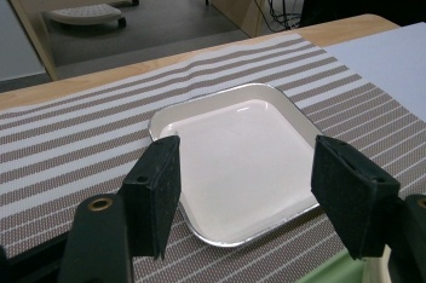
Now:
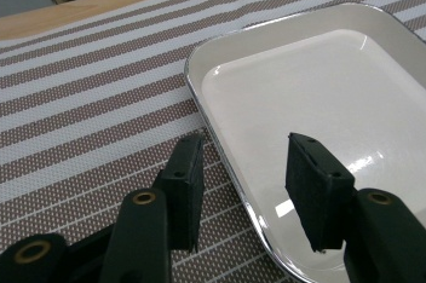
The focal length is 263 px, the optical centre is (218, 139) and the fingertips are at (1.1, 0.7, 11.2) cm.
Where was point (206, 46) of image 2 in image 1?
[162, 111]
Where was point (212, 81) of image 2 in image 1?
[167, 133]
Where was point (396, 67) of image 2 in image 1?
[286, 123]
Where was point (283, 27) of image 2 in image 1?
[214, 99]
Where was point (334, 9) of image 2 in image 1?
[247, 87]
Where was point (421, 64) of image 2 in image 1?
[299, 122]
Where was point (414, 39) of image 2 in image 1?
[294, 108]
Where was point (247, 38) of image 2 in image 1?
[191, 106]
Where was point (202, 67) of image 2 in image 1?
[160, 124]
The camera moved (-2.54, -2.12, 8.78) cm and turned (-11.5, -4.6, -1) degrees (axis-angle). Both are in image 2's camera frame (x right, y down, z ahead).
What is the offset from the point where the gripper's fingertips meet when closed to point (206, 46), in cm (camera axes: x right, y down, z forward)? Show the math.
Same point in image 1: (162, 111)
Lens distortion: small
Without the rotation = (162, 111) rotated by (11.5, 4.6, 1) degrees = (183, 56)
Parallax in x = 183 − 206 = -23 px
Pixels from centre = 183 − 218 = -35 px
Depth = (focal length × move right − pixels from centre × move ahead) / parallax = (263 × (-2.54) − (-35) × 8.78) / (-23) = (-668.02 − (-307.3)) / (-23) = -360.72 / (-23) = 15.7 cm
Right of the camera = (x − centre x) × depth / focal length = (206 − 218) × 15.7 / 263 = -0.7 cm
Down from the camera = (y − centre y) × depth / focal length = (46 − 139) × 15.7 / 263 = -5.6 cm
From the fingertips = (right, down, depth) − fingertips = (-0.7, -5.6, 15.7) − (1.1, 0.7, 11.2) = (-1.8, -6.3, 4.5) cm
Between the fingers? no
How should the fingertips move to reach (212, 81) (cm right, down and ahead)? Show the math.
Same point in image 1: (167, 133)
Lens distortion: small
Without the rotation = (167, 133) rotated by (11.5, 4.6, 1) degrees = (188, 79)
Parallax in x = 188 − 212 = -24 px
Pixels from centre = 188 − 218 = -30 px
Depth = (focal length × move right − pixels from centre × move ahead) / parallax = (263 × (-2.54) − (-30) × 8.78) / (-24) = (-668.02 − (-263.4)) / (-24) = -404.62 / (-24) = 16.9 cm
Right of the camera = (x − centre x) × depth / focal length = (212 − 218) × 16.9 / 263 = -0.4 cm
Down from the camera = (y − centre y) × depth / focal length = (81 − 139) × 16.9 / 263 = -3.7 cm
From the fingertips = (right, down, depth) − fingertips = (-0.4, -3.7, 16.9) − (1.1, 0.7, 11.2) = (-1.5, -4.4, 5.7) cm
Between the fingers? no
